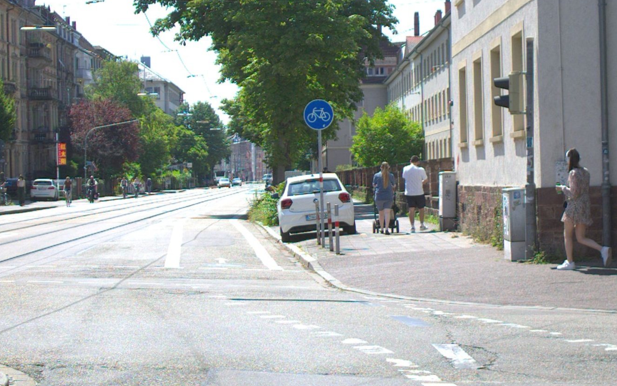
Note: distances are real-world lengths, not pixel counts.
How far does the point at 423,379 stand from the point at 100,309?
679cm

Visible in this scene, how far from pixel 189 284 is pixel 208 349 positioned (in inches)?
340

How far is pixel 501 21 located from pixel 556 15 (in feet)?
19.9

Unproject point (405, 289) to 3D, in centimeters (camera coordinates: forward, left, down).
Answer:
(2181, -132, 131)

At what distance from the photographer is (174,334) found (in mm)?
15089

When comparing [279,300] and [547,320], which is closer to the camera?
[547,320]

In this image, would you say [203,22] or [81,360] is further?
[203,22]

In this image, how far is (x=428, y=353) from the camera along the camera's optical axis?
13525mm

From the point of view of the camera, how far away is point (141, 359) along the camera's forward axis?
1299cm

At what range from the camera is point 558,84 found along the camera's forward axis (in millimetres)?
23268

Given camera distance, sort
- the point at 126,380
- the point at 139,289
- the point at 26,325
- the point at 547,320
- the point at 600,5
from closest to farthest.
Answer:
1. the point at 126,380
2. the point at 26,325
3. the point at 547,320
4. the point at 139,289
5. the point at 600,5

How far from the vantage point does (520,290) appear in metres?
20.8

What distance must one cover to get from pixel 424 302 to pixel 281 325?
4090 mm

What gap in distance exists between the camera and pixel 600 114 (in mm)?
23071

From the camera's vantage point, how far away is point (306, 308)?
18.2 m

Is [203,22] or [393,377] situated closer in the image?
[393,377]

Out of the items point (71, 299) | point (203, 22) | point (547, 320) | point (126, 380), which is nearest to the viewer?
point (126, 380)

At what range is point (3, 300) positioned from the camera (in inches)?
744

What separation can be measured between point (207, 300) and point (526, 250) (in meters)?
6.26

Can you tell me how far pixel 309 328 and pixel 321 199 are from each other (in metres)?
20.0

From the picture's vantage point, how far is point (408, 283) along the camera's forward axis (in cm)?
2272

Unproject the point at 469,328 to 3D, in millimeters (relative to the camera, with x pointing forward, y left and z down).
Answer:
(15809, -1593, 1330)

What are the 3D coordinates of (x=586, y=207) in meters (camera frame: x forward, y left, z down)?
(21.89, -3.81, 0.19)
